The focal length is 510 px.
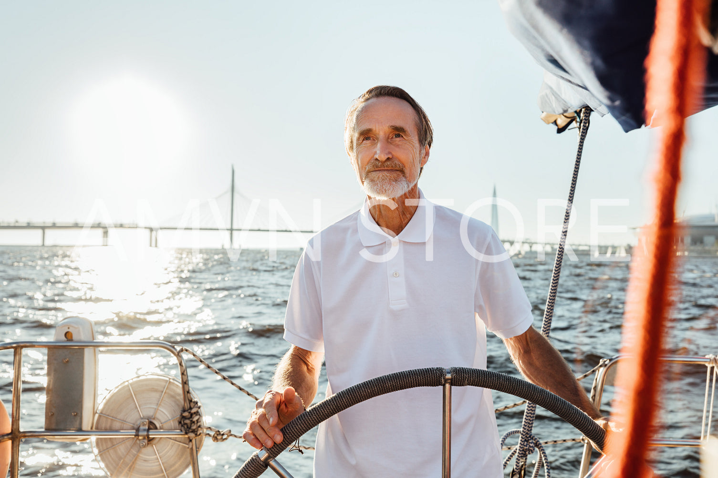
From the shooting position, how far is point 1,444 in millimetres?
1588

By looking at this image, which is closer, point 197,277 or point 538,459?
point 538,459

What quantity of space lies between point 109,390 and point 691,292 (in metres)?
23.2

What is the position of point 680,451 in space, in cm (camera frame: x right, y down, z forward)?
(278, 184, 440)

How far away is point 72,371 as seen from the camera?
1.92 meters

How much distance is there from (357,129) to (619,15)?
0.86 meters

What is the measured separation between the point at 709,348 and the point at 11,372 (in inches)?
419

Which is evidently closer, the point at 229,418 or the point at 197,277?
the point at 229,418

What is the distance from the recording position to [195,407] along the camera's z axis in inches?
73.8

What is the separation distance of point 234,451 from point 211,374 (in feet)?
7.82

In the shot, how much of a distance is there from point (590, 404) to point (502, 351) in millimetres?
7302

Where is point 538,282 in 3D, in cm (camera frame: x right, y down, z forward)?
(918, 222, 2603)

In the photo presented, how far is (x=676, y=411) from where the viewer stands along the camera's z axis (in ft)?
17.7

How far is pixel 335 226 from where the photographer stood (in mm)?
1458

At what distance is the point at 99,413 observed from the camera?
1935 mm

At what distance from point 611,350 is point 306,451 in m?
6.26

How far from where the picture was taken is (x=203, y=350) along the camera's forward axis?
8453 mm

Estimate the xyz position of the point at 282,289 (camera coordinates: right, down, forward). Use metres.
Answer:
(-2.86, 1.90, 19.00)

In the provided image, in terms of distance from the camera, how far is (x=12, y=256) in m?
60.9

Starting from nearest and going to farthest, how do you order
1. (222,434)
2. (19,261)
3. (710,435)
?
(710,435) < (222,434) < (19,261)

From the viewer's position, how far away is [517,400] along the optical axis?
18.7ft

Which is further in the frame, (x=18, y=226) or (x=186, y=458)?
(x=18, y=226)

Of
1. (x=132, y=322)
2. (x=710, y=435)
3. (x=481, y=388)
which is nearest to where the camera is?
(x=481, y=388)
